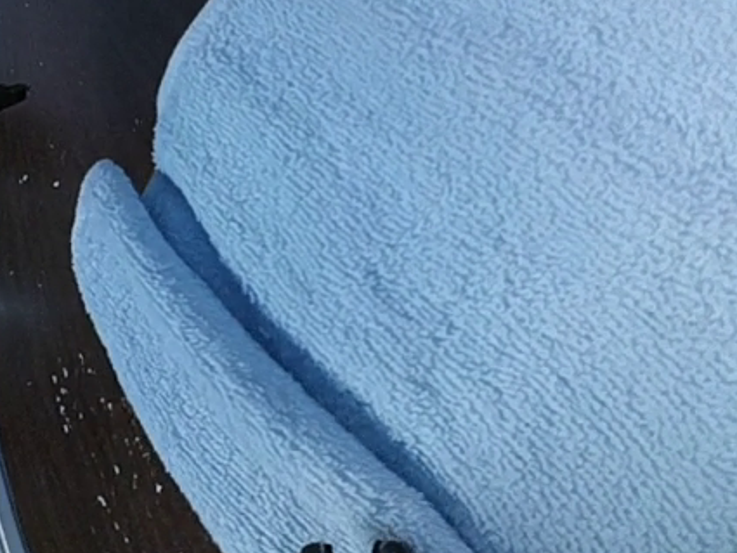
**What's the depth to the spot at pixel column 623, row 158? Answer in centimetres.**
8.6

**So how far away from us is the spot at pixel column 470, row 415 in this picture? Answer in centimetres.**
10.1

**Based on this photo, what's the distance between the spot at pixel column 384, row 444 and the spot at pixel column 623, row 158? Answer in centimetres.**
6.7

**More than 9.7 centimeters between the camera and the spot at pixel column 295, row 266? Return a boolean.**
True

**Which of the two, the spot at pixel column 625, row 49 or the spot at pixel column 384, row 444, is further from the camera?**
spot at pixel column 384, row 444

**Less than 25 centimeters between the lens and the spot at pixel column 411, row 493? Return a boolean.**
True

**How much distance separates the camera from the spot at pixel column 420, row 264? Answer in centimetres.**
10.9

